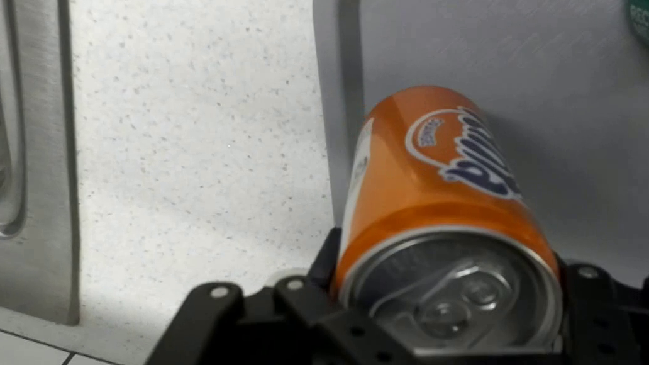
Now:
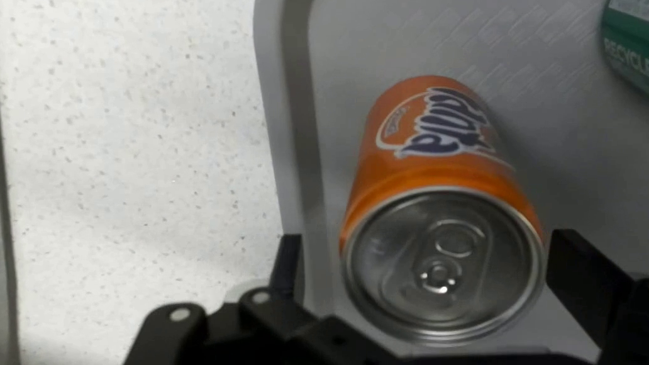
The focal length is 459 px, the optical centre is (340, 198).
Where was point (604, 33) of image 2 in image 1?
[631, 1]
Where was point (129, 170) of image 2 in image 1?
[189, 135]
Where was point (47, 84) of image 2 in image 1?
[118, 57]
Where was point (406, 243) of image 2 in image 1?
moved
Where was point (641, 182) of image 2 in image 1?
out of view
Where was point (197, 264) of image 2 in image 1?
[247, 223]
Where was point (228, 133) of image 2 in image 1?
[281, 100]
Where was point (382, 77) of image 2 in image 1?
[425, 46]
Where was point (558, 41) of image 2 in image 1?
[589, 10]
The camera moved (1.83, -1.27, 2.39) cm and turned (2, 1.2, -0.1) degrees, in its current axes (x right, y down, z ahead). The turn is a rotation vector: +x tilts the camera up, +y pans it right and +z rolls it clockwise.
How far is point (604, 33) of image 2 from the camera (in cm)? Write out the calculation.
Match in image 1: (631, 1)
Lens distortion: small
Corrected for the turn = (631, 1) rotated by (-2, -1.2, 0.1) degrees = (614, 23)
Shift in x = 614 - 604 = 10 px
Pixels from centre = 614 - 340 = 274 px
Depth = (focal length · move right - pixels from centre · move ahead) / shift = (459 · 1.83 - 274 · 2.39) / 10 = (839.97 - 654.86) / 10 = 185.11 / 10 = 18.5 cm
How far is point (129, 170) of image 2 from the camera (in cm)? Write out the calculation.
Match in image 1: (189, 135)
Lens distortion: small
Corrected for the turn = (189, 135) rotated by (-2, -1.2, 0.1) degrees = (179, 151)
Shift in x = 179 - 129 = 50 px
Pixels from centre = 179 - 340 = -161 px
Depth = (focal length · move right - pixels from centre · move ahead) / shift = (459 · 1.83 - (-161) · 2.39) / 50 = (839.97 - (-384.79)) / 50 = 1224.76 / 50 = 24.5 cm
